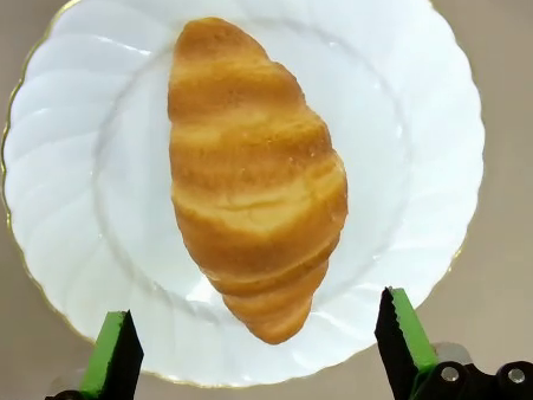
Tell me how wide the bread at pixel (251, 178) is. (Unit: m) Somewhere near 0.067 m.
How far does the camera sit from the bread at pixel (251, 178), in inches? It's about 5.7 in away.
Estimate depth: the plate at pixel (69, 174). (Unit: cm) It's 17.2 cm away.
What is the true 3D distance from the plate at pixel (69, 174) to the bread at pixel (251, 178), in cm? Straight line: 7.9 cm.
